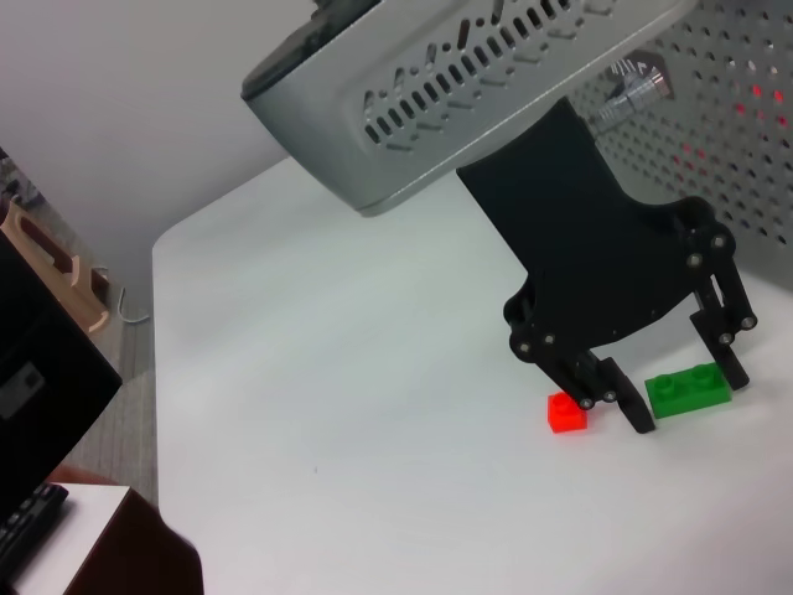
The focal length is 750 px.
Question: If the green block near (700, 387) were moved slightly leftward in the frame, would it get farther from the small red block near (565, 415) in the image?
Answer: No.

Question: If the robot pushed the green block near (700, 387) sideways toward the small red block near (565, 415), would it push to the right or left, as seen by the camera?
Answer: Left.

